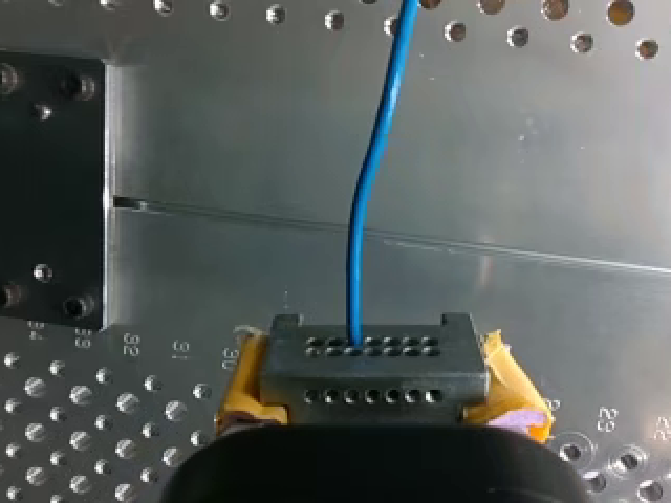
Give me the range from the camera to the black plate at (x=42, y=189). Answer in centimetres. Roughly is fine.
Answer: 24cm.
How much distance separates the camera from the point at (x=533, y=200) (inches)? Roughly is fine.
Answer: About 8in from the camera.
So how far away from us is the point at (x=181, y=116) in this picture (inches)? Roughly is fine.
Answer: About 9in.
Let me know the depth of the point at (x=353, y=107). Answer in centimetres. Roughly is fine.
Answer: Approximately 22cm.
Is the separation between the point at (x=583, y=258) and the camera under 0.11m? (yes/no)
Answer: No
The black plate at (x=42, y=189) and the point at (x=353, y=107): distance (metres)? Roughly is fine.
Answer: 0.12m
